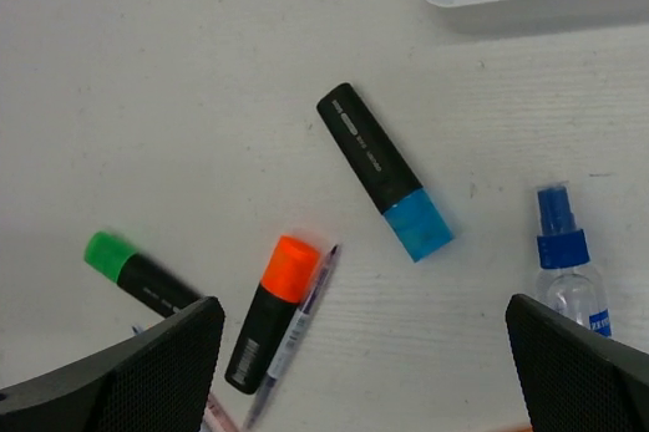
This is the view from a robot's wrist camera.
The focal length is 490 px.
Input: Determine the left-right offset of the small spray bottle located at [568, 264] from the fingertips.
Output: right 0.094 m
Input: How far forward is the small spray bottle located at [568, 264], measured from the fingertips along where the gripper points?
Output: 0.056 m
